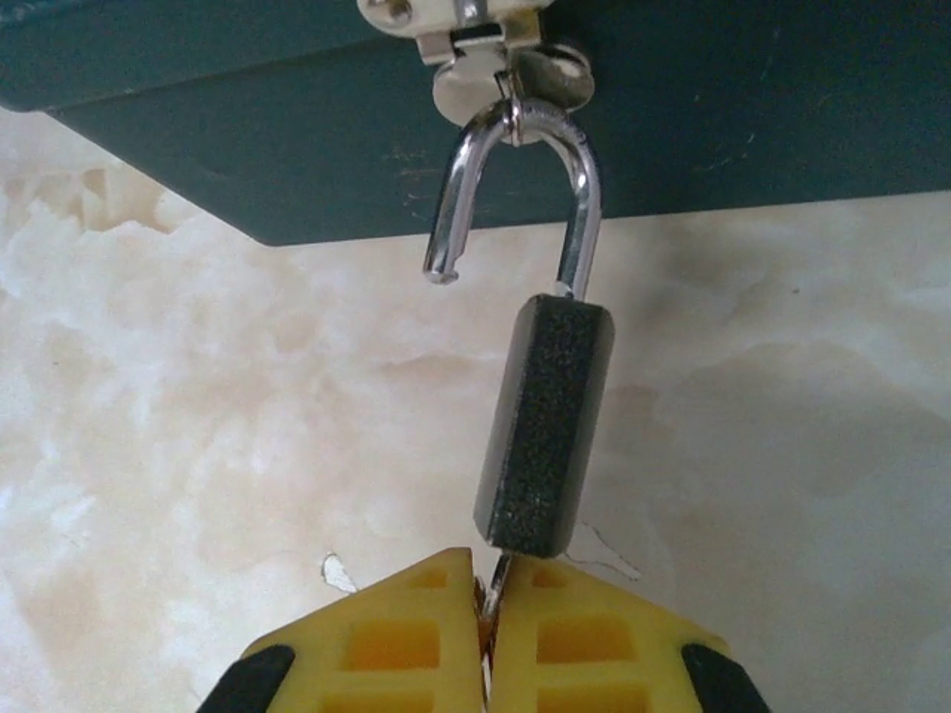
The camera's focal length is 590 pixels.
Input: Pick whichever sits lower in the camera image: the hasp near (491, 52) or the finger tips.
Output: the finger tips
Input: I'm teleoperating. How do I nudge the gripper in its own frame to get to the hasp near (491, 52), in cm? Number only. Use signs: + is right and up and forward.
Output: [0.1, 7.6, 1.2]
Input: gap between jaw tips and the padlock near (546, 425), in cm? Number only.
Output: 3.9
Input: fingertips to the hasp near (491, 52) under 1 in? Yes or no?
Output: no
